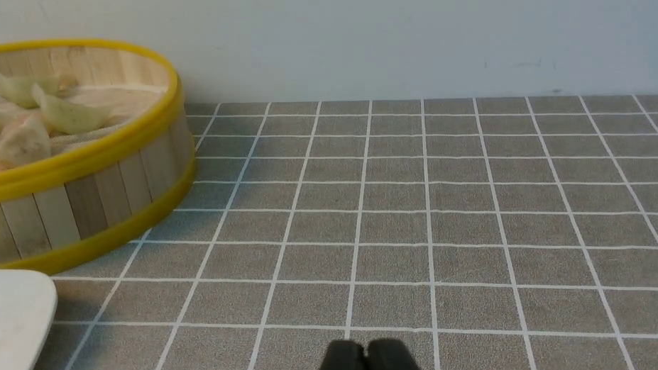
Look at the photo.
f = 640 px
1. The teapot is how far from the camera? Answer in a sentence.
The camera can't see the teapot from here.
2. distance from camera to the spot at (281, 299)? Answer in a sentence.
Relative to the camera, the spot at (281, 299) sits at a depth of 366 millimetres.
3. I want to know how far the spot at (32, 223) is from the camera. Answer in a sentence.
The spot at (32, 223) is at a depth of 382 millimetres.
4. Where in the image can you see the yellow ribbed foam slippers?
I can't see the yellow ribbed foam slippers here.
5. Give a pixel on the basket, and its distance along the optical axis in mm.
(40, 189), 375 millimetres
